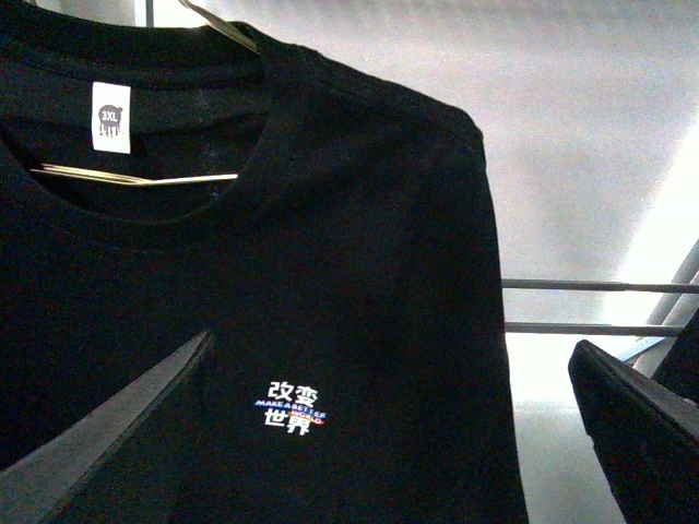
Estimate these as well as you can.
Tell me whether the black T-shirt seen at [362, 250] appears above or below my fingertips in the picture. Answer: above
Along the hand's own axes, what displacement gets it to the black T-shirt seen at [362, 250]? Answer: left: 0.3 cm, down: 5.2 cm and forward: 14.7 cm
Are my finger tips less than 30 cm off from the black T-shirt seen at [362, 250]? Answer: yes
